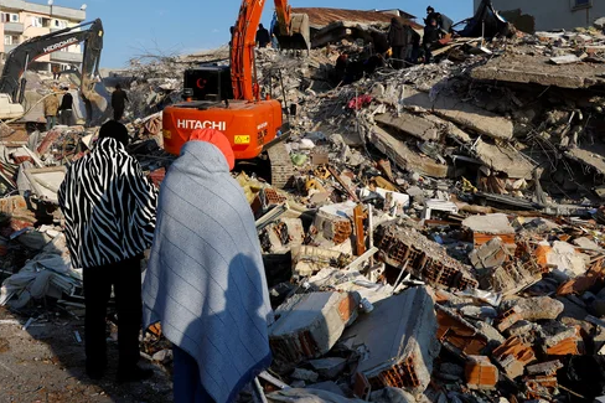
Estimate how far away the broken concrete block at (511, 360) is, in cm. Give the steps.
Endpoints: (499, 369), (530, 343)
Actual size ≈ 24.8 cm
Size in pixels = √((530 − 499)² + (369 − 343)²) = 40 px
Focal length ≈ 610 px
Depth = focal length × actual size / size in pixels = 610 × 24.8 / 40 = 378.2 cm
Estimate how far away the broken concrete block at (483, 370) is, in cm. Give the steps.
Endpoints: (464, 372), (498, 372)
Actual size ≈ 20.5 cm
Size in pixels = 498 − 464 = 34 px
Depth = focal length × actual size / size in pixels = 610 × 20.5 / 34 = 367.8 cm
